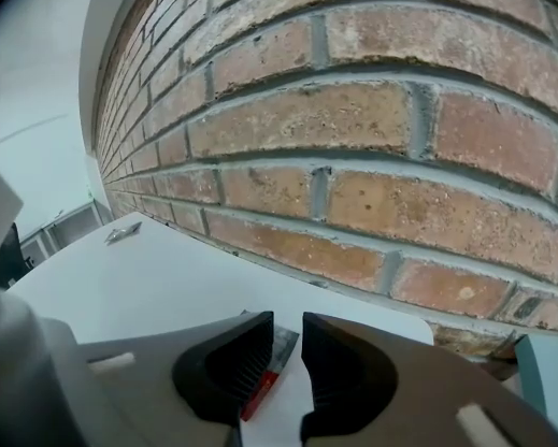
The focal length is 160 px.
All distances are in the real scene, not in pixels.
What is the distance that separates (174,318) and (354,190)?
20.4cm

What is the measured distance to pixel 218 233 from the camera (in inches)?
8.77

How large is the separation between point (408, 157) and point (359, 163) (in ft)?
0.104

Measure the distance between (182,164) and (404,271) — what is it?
291 millimetres

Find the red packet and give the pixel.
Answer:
[260,393]

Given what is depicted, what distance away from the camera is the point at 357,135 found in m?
0.095

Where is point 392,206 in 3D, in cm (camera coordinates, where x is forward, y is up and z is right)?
(9.7, 1.3, 7.9)

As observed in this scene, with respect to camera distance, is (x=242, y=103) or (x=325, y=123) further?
(x=242, y=103)

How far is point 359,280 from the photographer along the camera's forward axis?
0.129 m

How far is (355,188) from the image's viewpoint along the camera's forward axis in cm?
10.7

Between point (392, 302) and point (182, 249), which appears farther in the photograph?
point (182, 249)

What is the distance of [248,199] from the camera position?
0.543ft

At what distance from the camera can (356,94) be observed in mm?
84

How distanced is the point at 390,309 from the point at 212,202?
9.19 inches

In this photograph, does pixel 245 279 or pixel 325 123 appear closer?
pixel 325 123

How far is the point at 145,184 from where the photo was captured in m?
0.340

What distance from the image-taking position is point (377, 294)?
12.2 centimetres

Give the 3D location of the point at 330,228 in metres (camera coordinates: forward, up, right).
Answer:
(0.128, -0.004, 0.042)
